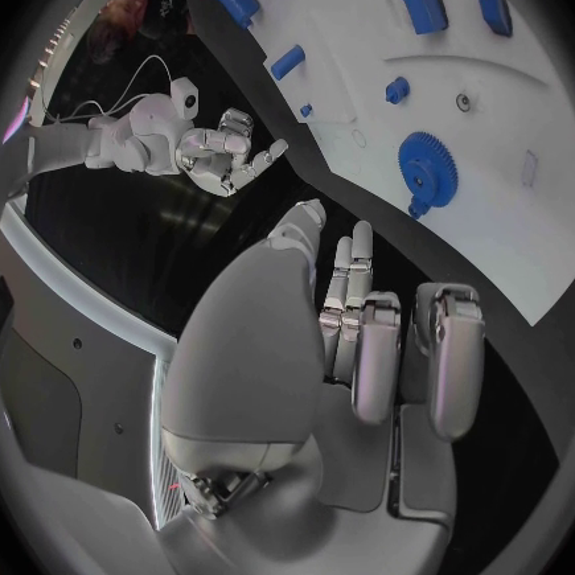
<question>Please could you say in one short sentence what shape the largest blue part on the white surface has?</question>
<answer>It is a round disc with teeth around its edge.</answer>
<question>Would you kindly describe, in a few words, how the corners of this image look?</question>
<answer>Dark, with rounded vignetting</answer>
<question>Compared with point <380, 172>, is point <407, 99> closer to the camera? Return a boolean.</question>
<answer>true</answer>
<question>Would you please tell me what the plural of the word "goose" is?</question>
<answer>The plural of "goose" is "geese".</answer>
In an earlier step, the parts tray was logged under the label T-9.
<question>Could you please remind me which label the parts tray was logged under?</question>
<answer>The parts tray was logged under the label T-9.</answer>
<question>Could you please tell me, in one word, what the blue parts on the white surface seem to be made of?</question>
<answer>Plastic</answer>
